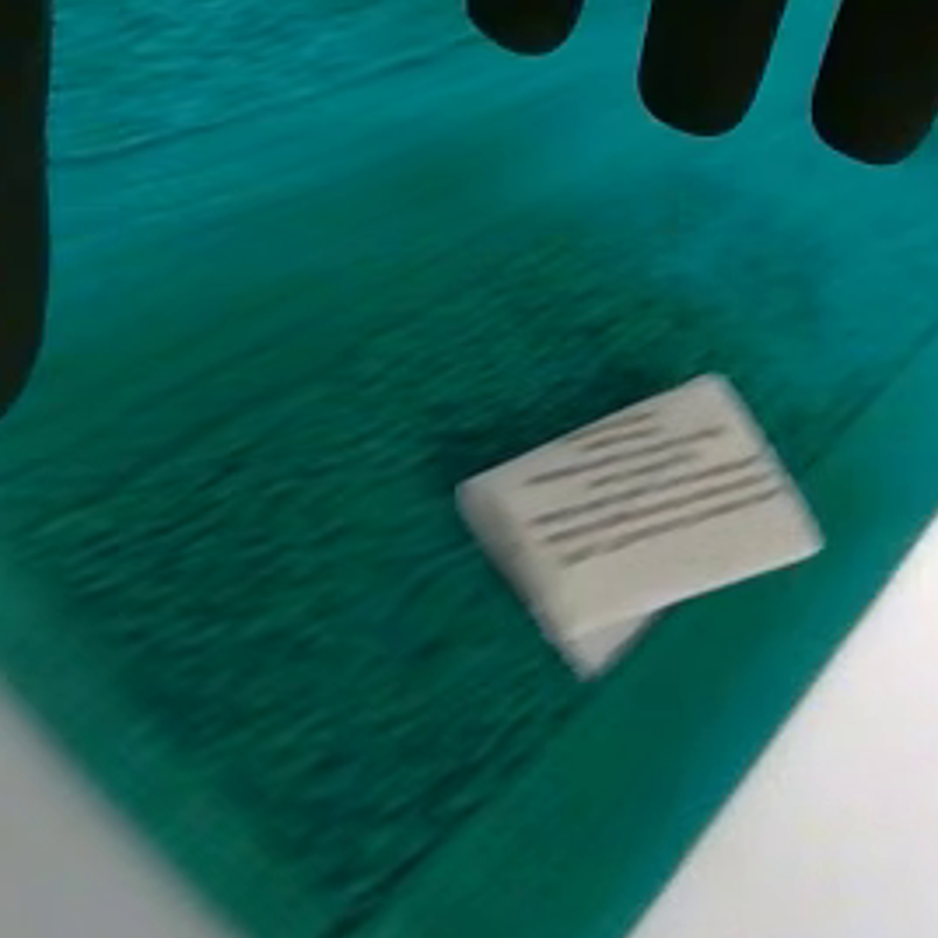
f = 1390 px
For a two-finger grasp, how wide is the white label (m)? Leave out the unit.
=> 0.025
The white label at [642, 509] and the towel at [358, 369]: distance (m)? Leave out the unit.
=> 0.038
